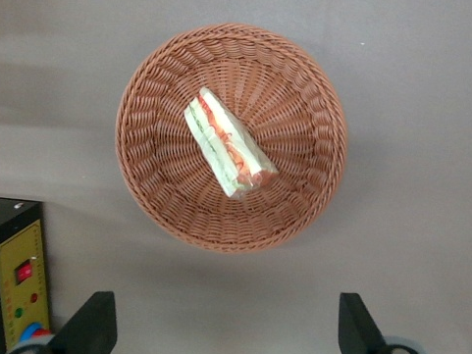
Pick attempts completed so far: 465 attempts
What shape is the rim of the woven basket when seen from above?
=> The rim of the basket is round.
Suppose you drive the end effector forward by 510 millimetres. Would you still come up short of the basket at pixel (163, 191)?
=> No
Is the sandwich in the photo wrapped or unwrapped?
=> The sandwich is wrapped in clear plastic.
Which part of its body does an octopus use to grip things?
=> An octopus grips things with the suckers on its arms.
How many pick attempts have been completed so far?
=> 465 attempts
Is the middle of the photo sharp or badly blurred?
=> Fairly sharp
